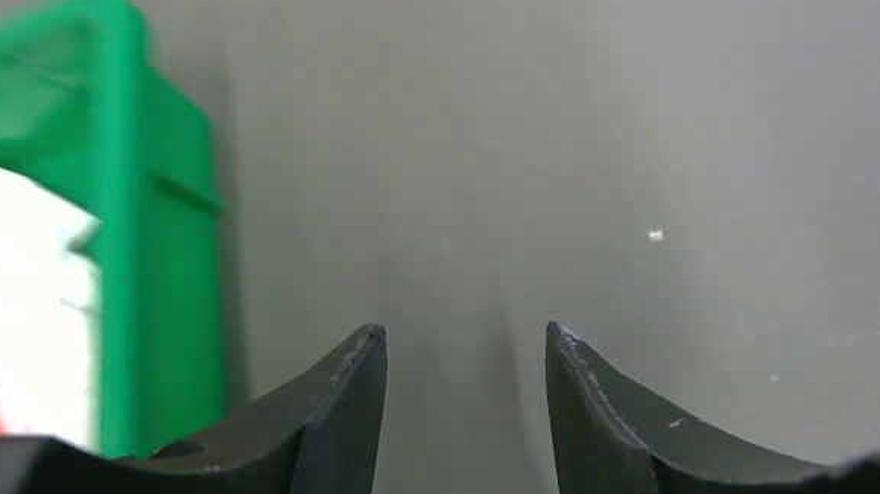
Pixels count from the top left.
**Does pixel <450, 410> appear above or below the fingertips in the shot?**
Below

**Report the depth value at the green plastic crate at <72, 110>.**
226 millimeters

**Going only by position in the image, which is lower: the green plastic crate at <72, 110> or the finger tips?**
The finger tips

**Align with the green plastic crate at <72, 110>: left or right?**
Left

